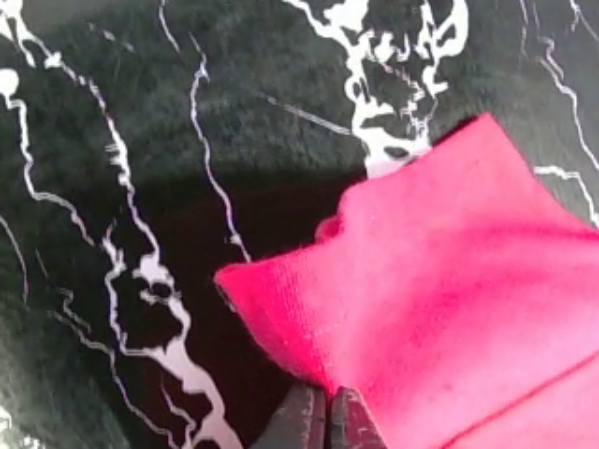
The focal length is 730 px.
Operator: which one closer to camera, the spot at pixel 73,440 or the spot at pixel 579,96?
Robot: The spot at pixel 73,440.
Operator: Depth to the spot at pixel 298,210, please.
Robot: 251 millimetres.
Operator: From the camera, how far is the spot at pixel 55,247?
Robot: 227 millimetres.
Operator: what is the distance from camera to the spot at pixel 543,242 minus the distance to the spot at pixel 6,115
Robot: 44 millimetres.
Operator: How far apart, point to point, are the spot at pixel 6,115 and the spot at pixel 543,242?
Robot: 185 millimetres.
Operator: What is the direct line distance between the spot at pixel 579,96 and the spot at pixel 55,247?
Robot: 200 millimetres.
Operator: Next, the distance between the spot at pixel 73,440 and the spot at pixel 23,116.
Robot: 101 millimetres.
